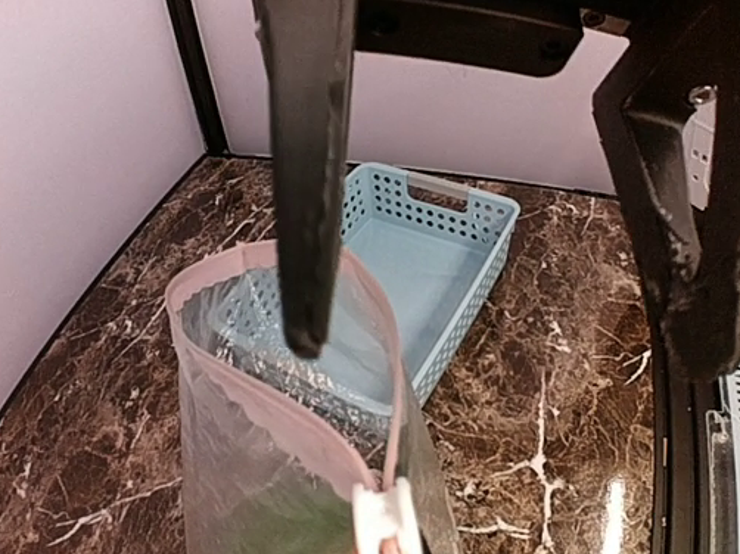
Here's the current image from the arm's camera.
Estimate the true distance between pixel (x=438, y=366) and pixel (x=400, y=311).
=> 0.111 metres
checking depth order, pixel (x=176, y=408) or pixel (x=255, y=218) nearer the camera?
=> pixel (x=176, y=408)
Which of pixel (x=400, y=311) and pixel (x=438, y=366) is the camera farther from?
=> pixel (x=400, y=311)
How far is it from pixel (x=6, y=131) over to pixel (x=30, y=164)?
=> 0.056 metres
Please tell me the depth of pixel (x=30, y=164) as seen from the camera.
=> 0.531 metres
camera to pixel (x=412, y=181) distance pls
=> 0.601 metres
